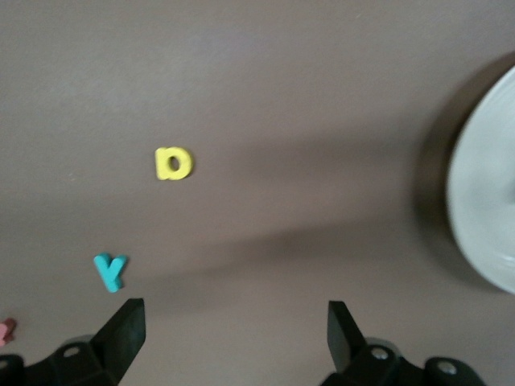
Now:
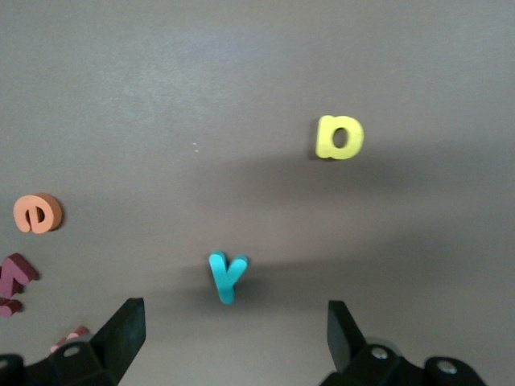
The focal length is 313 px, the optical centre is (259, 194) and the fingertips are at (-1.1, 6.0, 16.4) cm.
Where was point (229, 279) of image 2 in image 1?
[111, 274]
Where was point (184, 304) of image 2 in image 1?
[81, 294]
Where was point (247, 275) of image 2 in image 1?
[127, 269]
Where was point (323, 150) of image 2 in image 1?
[162, 174]
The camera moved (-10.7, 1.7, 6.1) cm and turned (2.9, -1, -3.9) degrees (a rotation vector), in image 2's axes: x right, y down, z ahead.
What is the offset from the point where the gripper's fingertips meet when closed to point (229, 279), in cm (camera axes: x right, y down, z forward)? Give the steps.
Match in image 1: (111, 274)
Lens distortion: small
Corrected for the turn = (111, 274) rotated by (-2.9, 1, 3.9) degrees = (110, 280)
Shift in x = 110 - 229 = -119 px
Pixels from centre = 110 - 259 = -149 px
Depth = (focal length * move right - pixels from centre * move ahead) / shift = (313 * (-10.7) - (-149) * 6.1) / (-119) = (-3349.1 - (-908.9)) / (-119) = -2440.2 / (-119) = 20.5 cm
Right of the camera = (x - centre x) * depth / focal length = (229 - 259) * 20.5 / 313 = -2.0 cm
Down from the camera = (y - centre y) * depth / focal length = (279 - 194) * 20.5 / 313 = 5.6 cm
Offset = (right, down, depth) - fingertips = (-2.0, 5.6, 20.5) - (-1.1, 6.0, 16.4) = (-0.9, -0.4, 4.1) cm
Is that point where the fingertips would close? no
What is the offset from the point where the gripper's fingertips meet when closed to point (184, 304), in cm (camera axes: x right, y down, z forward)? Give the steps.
Match in image 1: (81, 294)
Lens distortion: small
Corrected for the turn = (81, 294) rotated by (-2.9, 1, 3.9) degrees = (78, 298)
Shift in x = 78 - 184 = -106 px
Pixels from centre = 78 - 259 = -181 px
Depth = (focal length * move right - pixels from centre * move ahead) / shift = (313 * (-10.7) - (-181) * 6.1) / (-106) = (-3349.1 - (-1104.1)) / (-106) = -2245 / (-106) = 21.2 cm
Right of the camera = (x - centre x) * depth / focal length = (184 - 259) * 21.2 / 313 = -5.1 cm
Down from the camera = (y - centre y) * depth / focal length = (304 - 194) * 21.2 / 313 = 7.5 cm
Offset = (right, down, depth) - fingertips = (-5.1, 7.5, 21.2) - (-1.1, 6.0, 16.4) = (-4.0, 1.5, 4.8) cm
Is that point where the fingertips would close? no
